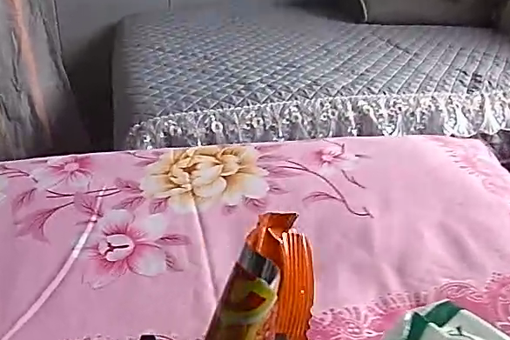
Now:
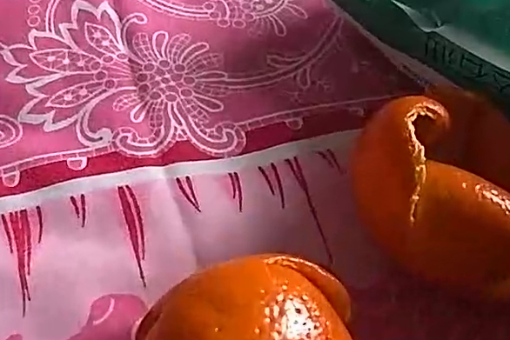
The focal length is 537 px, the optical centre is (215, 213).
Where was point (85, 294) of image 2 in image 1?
out of view
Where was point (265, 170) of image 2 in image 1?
out of view
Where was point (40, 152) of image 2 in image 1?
out of view
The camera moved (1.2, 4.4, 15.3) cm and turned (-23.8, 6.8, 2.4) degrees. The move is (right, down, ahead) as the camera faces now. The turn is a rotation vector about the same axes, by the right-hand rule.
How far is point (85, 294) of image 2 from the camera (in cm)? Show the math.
In image 1: out of view, so can't triangulate
Estimated depth ≈ 13.5 cm
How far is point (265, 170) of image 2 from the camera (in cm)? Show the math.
In image 1: out of view, so can't triangulate
Estimated depth ≈ 16.1 cm
